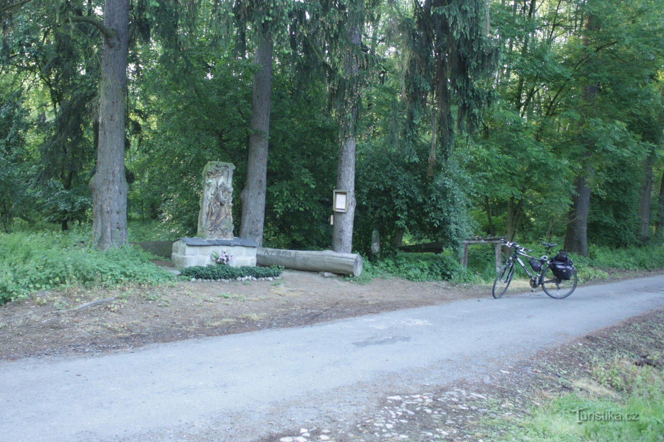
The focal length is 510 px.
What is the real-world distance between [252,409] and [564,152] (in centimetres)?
1720

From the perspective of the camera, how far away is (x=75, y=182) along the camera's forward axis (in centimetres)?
1843

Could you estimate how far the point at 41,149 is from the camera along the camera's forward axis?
1487 cm

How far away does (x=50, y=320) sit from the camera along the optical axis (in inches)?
258

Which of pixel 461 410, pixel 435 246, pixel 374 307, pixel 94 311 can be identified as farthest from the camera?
pixel 435 246

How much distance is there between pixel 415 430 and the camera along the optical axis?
4135 millimetres

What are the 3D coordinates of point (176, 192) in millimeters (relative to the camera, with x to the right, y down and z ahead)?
(-4598, -853, 14881)

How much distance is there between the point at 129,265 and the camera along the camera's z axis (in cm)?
926

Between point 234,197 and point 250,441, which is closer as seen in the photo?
point 250,441

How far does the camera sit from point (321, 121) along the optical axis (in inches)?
609

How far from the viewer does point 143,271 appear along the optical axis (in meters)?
9.23

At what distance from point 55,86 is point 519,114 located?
15796 millimetres

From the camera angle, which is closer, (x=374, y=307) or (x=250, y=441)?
(x=250, y=441)

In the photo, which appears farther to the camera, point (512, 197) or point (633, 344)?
point (512, 197)

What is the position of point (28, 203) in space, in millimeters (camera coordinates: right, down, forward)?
(-11092, -659, 18194)

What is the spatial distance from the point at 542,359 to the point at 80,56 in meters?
14.1

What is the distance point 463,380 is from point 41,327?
5.13 metres

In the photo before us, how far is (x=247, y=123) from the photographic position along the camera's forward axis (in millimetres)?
14414

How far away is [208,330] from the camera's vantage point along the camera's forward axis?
7.00m

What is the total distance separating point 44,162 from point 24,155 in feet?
13.3

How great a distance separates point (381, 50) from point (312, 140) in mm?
3825

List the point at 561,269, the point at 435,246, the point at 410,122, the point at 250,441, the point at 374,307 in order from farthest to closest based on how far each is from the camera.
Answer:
1. the point at 435,246
2. the point at 410,122
3. the point at 561,269
4. the point at 374,307
5. the point at 250,441

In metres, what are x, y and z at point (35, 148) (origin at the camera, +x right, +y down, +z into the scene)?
(-10.91, -2.66, 18.29)
